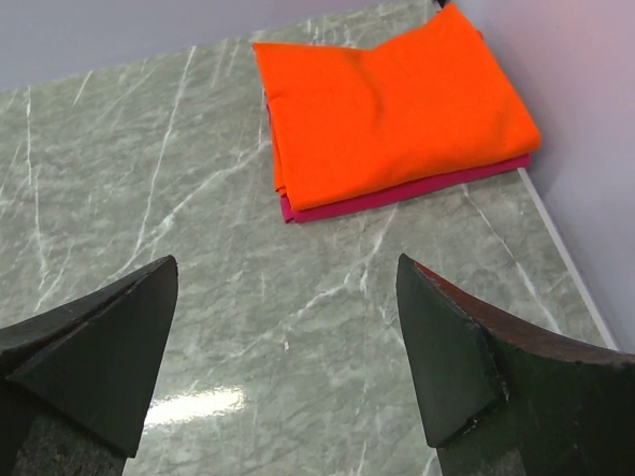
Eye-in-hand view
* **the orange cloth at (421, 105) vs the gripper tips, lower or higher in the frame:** higher
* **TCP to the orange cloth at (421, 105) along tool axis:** 26.9 centimeters
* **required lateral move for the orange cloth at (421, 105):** right
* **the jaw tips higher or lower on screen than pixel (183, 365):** higher
